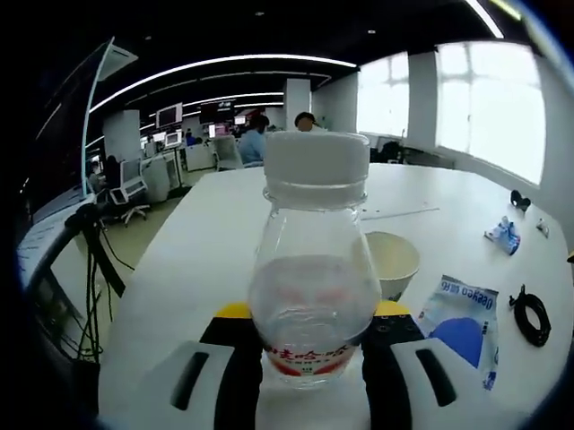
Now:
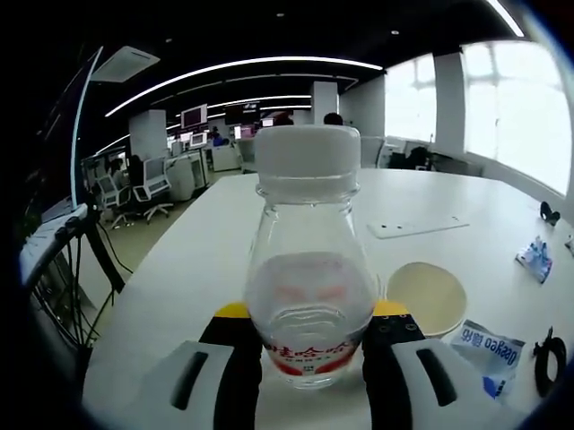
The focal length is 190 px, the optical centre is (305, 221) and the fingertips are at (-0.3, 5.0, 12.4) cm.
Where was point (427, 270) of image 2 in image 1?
[401, 242]
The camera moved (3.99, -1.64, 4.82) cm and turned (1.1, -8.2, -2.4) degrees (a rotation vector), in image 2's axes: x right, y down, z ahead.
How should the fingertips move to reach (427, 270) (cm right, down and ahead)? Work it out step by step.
Same point in image 1: (401, 242)
Lens distortion: too large to triangulate
Estimated depth ≈ 13.3 cm
Right of the camera ≈ 10.3 cm
Down from the camera ≈ 4.1 cm
Offset = (right, down, depth) - fingertips = (10.3, 4.1, 13.3) - (-0.3, 5.0, 12.4) = (10.6, -0.9, 0.9) cm
Between the fingers? no
